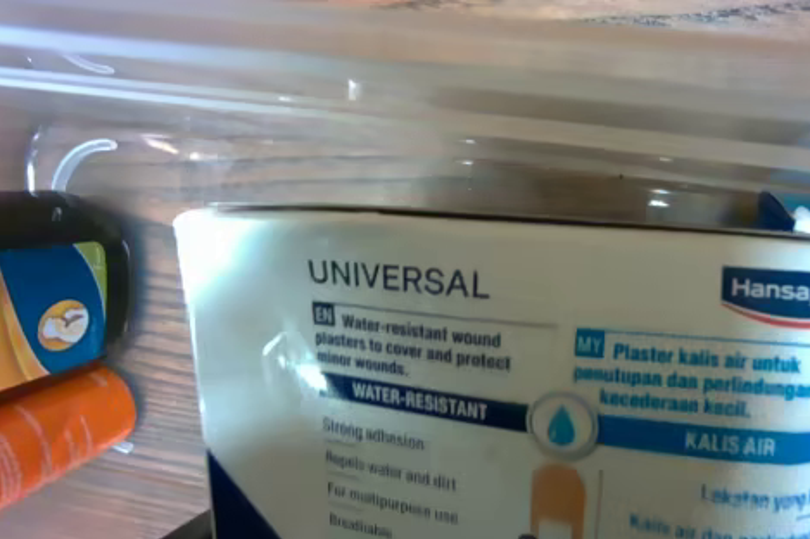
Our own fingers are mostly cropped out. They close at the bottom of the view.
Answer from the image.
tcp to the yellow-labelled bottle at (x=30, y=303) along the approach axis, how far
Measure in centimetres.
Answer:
6.1 cm.
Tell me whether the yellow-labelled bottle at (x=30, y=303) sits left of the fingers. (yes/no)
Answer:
Yes.
